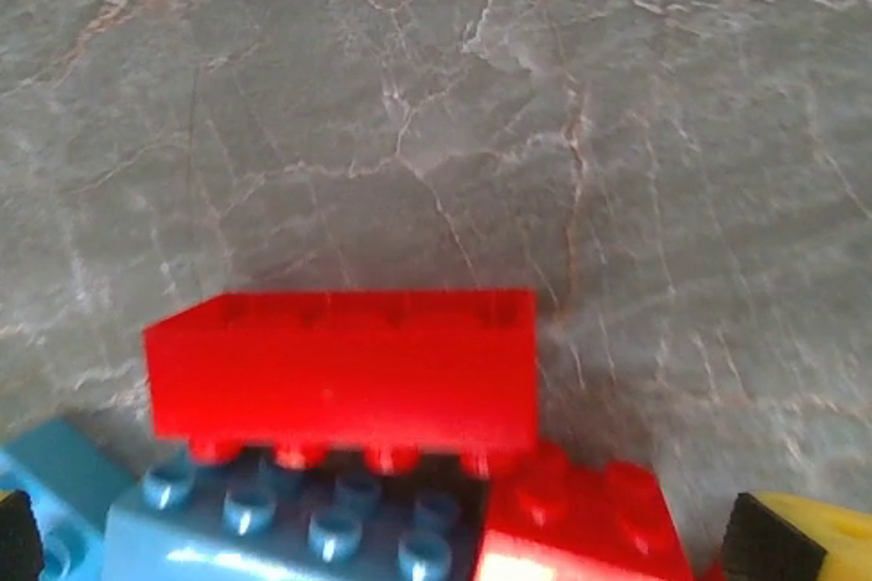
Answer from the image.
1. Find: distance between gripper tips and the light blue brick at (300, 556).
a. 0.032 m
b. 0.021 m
a.
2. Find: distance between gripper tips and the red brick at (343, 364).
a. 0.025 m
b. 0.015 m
a.
